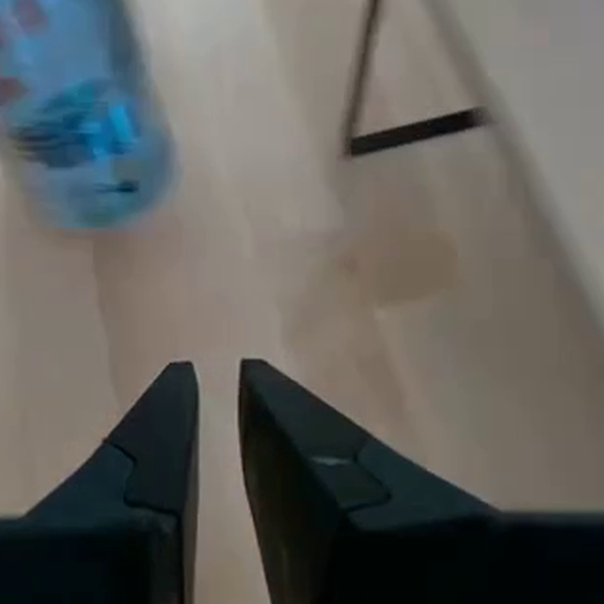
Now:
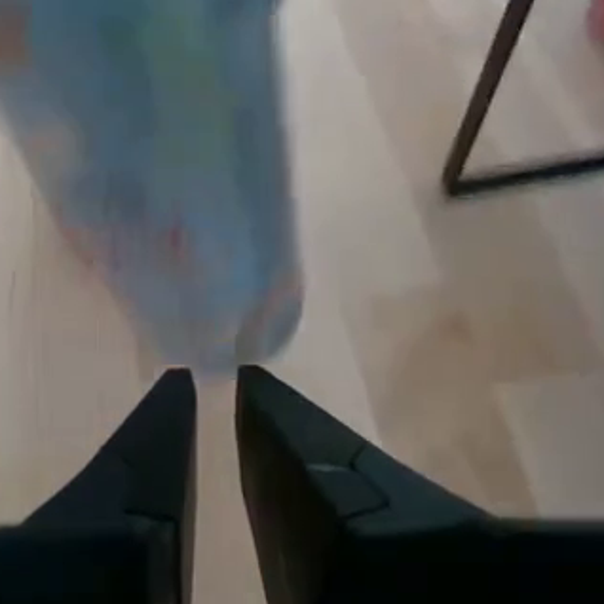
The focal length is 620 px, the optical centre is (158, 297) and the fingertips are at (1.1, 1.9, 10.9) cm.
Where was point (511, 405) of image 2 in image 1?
[388, 326]
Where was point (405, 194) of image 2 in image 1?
[311, 150]
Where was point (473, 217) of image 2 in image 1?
[367, 169]
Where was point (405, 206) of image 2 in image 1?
[311, 160]
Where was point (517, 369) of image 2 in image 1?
[392, 296]
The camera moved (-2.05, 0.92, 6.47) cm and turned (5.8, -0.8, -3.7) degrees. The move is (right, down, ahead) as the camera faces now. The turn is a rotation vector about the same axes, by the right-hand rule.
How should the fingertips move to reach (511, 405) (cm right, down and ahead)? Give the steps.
Same point in image 1: (388, 326)
Lens distortion: small
Corrected for the turn = (388, 326) rotated by (-5.8, 0.8, 3.7) degrees = (396, 405)
Shift in x = 396 - 511 = -115 px
Pixels from centre = 396 - 158 = 238 px
Depth = (focal length * move right - pixels from centre * move ahead) / shift = (620 * (-2.05) - 238 * 6.47) / (-115) = (-1271 - 1539.86) / (-115) = -2810.86 / (-115) = 24.4 cm
Right of the camera ~ 14.1 cm
Down from the camera ~ 4.3 cm
Offset = (right, down, depth) - fingertips = (14.1, 4.3, 24.4) - (1.1, 1.9, 10.9) = (13.0, 2.4, 13.5) cm
If I closed now, would that point be between the fingertips? no
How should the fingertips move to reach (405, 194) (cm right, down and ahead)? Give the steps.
Same point in image 1: (311, 150)
Lens distortion: small
Corrected for the turn = (311, 150) rotated by (-5.8, 0.8, 3.7) degrees = (324, 225)
Shift in x = 324 - 405 = -81 px
Pixels from centre = 324 - 158 = 166 px
Depth = (focal length * move right - pixels from centre * move ahead) / shift = (620 * (-2.05) - 166 * 6.47) / (-81) = (-1271 - 1074.02) / (-81) = -2345.02 / (-81) = 29.0 cm
Right of the camera = (x - centre x) * depth / focal length = (405 - 158) * 29.0 / 620 = 11.6 cm
Down from the camera = (y - centre y) * depth / focal length = (194 - 297) * 29.0 / 620 = -4.8 cm
Offset = (right, down, depth) - fingertips = (11.6, -4.8, 29.0) - (1.1, 1.9, 10.9) = (10.5, -6.7, 18.1) cm
If I closed now, would that point be between the fingertips? no
